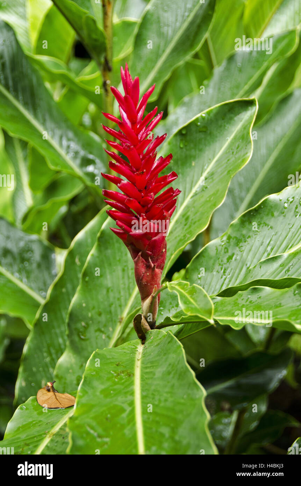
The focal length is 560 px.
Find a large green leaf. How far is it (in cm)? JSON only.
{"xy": [187, 203], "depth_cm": 42.0}
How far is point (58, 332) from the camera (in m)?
0.456
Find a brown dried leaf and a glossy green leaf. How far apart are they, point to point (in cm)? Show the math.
Brown dried leaf: pixel (54, 397), depth ~ 37.0 cm
Glossy green leaf: pixel (55, 315), depth ~ 45.5 cm
Gap in the image plane ~ 4.6 cm
Depth gap = 45.5 - 37.0 = 8.5 cm
Total distance = sqrt(gap in the image plane**2 + depth gap**2) = sqrt(4.6**2 + 8.5**2) = 9.7 cm
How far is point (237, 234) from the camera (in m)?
0.408
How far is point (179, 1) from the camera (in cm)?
46.5
